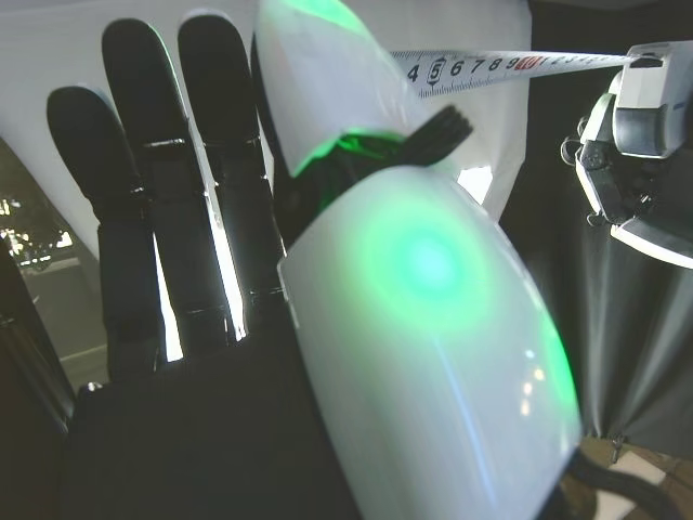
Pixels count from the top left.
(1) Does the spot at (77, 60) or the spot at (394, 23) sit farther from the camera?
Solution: The spot at (394, 23).
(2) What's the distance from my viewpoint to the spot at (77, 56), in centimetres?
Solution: 30.4 centimetres.
